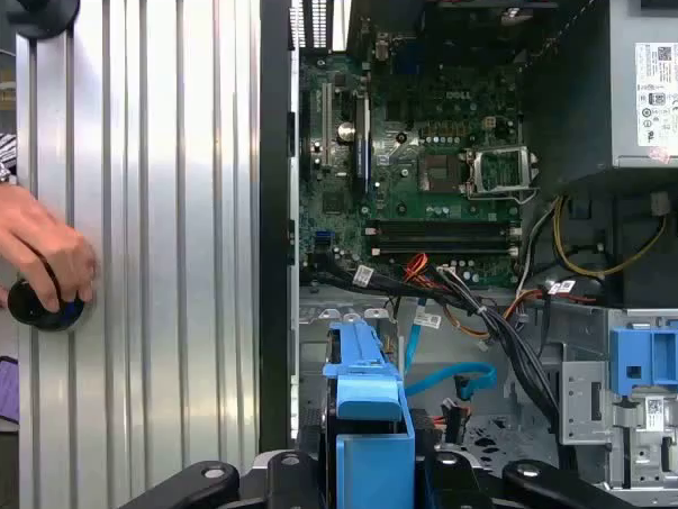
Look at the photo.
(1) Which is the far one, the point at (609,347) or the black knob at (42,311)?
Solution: the black knob at (42,311)
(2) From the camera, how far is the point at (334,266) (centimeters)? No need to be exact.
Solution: 41 centimeters
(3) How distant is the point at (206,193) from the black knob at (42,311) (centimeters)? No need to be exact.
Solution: 20 centimeters
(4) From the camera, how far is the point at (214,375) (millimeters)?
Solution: 476 millimeters
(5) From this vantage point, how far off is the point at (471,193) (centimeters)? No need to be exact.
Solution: 47 centimeters
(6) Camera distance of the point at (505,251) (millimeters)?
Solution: 460 millimeters
